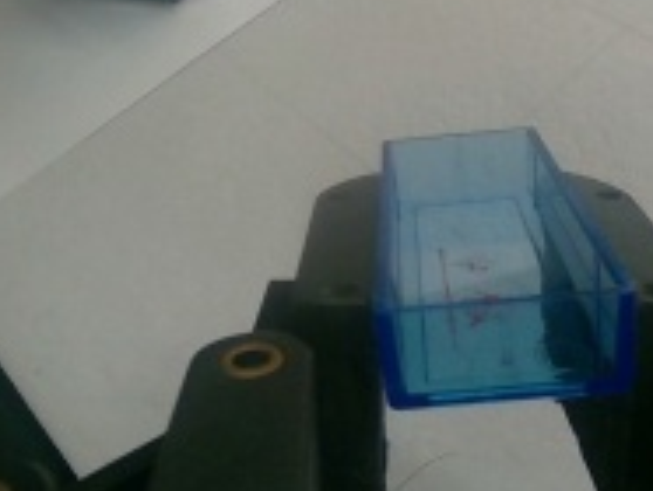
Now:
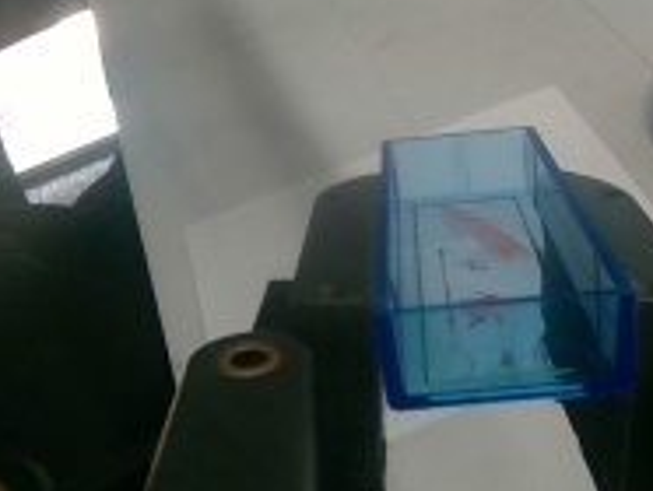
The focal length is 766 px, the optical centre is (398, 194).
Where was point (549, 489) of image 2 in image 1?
[218, 132]
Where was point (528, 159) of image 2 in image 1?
on the gripper
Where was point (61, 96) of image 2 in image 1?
out of view
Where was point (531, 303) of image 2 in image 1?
on the gripper
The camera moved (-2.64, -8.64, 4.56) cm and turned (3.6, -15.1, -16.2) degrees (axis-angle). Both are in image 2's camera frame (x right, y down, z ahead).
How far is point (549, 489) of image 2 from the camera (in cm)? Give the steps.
In image 1: (218, 132)
Lens distortion: small
Without the rotation = (218, 132) rotated by (-3.6, 15.1, 16.2) degrees = (438, 162)
Disparity in y = 162 - 489 = -327 px
Pixels from centre = 162 - 194 = -32 px
Depth = (focal length * move down - pixels from centre * move ahead) / disparity = (766 * (-8.64) - (-32) * 4.56) / (-327) = (-6618.24 - (-145.92)) / (-327) = -6472.32 / (-327) = 19.8 cm
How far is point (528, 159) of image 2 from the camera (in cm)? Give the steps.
In image 1: it moves with the camera, so can't triangulate
Estimated depth ~ 12.5 cm
